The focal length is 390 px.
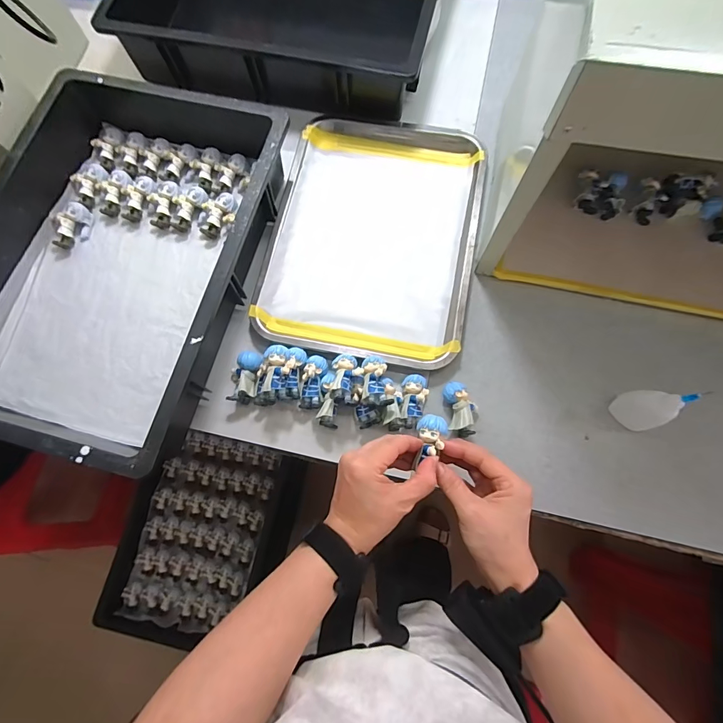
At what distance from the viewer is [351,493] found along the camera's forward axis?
12.51 inches

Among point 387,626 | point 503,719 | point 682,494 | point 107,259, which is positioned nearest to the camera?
point 503,719

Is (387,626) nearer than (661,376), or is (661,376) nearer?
(387,626)

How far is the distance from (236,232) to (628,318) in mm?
483

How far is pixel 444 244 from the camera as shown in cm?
52.6

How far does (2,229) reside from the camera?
0.466 meters

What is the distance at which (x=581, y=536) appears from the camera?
45.44 inches

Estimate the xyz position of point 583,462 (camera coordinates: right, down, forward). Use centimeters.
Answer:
(25.0, 11.4, 44.4)

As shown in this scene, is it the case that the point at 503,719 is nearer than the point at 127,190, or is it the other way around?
the point at 503,719

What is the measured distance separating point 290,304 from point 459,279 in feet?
0.718

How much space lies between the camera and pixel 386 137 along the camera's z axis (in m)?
0.577

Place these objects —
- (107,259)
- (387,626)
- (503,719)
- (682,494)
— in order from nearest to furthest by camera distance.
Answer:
1. (503,719)
2. (387,626)
3. (682,494)
4. (107,259)

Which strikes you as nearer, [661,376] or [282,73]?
[661,376]

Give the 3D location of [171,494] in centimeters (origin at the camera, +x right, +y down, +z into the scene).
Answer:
(-43.8, 30.7, 89.0)

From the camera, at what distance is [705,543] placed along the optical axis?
434 mm

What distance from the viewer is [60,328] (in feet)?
1.629

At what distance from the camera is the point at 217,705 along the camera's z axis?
243 millimetres

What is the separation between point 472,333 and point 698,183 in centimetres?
33.5

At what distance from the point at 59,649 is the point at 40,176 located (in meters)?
1.440

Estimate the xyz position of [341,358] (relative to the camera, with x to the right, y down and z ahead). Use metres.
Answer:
(-0.024, -0.004, 0.454)

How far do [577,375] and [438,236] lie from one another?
251 mm

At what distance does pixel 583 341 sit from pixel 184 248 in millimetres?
535

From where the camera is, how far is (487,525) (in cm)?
31.4
